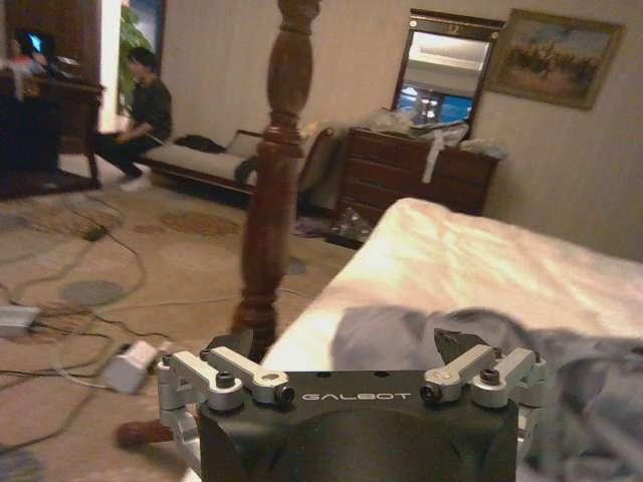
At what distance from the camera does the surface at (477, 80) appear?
approx. 129.5 in

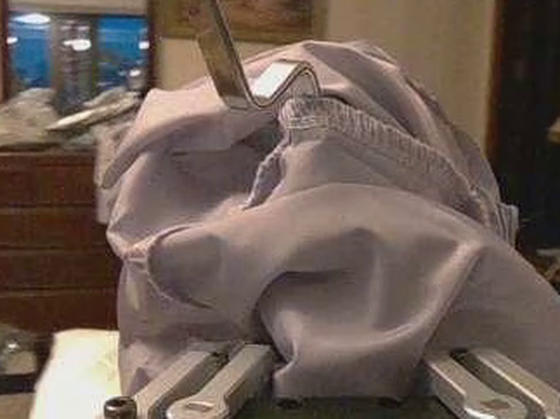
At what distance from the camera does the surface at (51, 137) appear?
approx. 114.0 in

